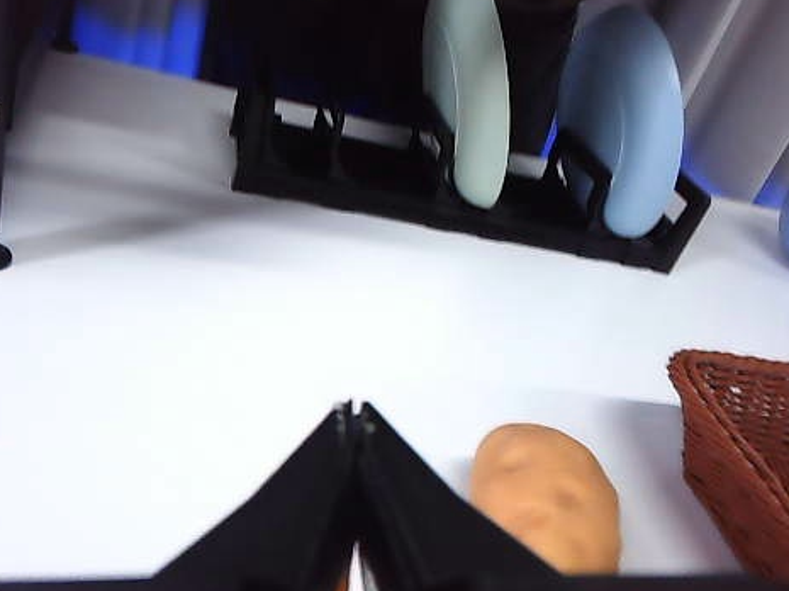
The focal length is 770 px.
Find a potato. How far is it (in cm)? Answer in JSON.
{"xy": [538, 483], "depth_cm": 32.0}
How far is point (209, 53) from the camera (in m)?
0.75
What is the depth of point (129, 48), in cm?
73.1
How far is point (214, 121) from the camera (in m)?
0.67
